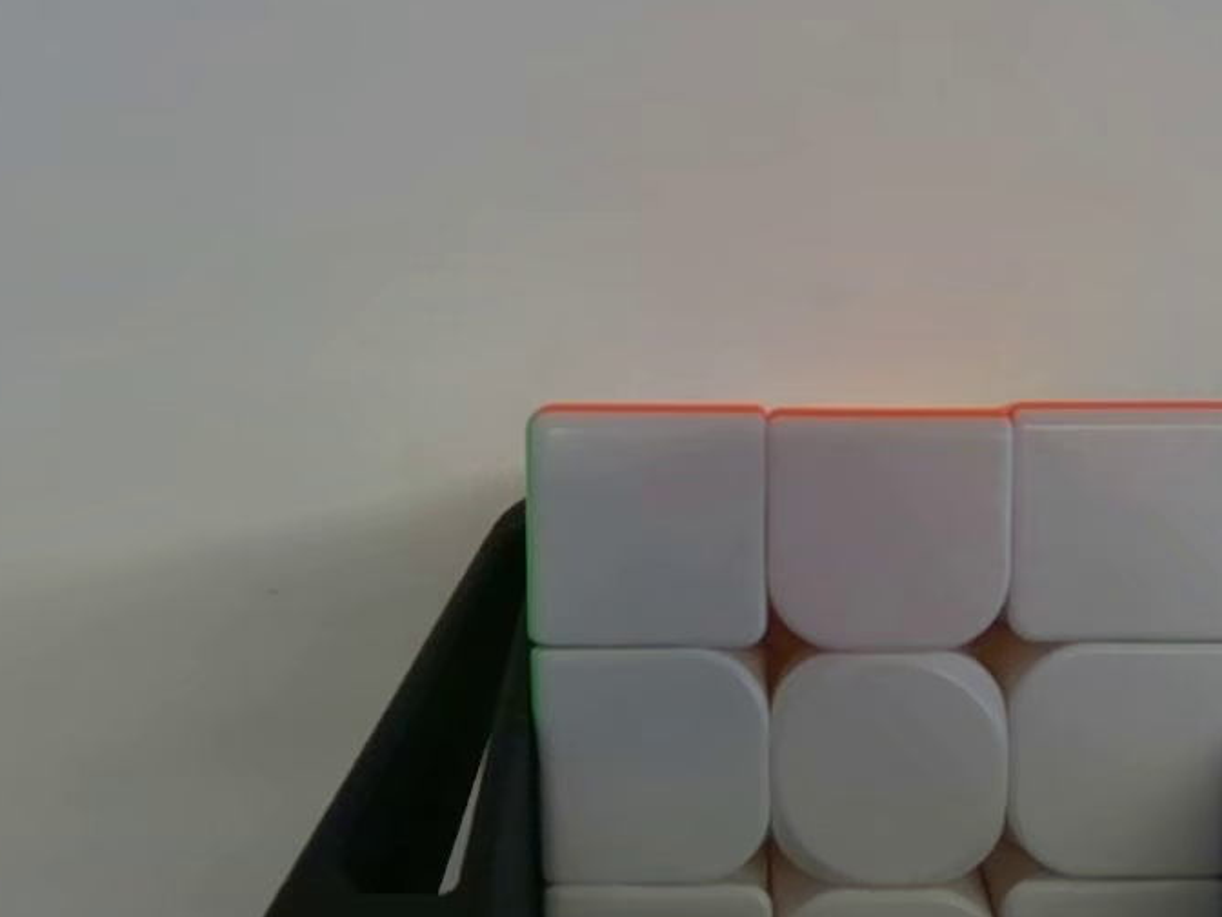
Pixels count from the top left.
width of the cube (centimetres)? A rough figure will do.
Answer:
2 cm
Tell me how far into the scene the cube sits, measured from the camera.
(A) 10 cm (B) 5 cm
Answer:
A
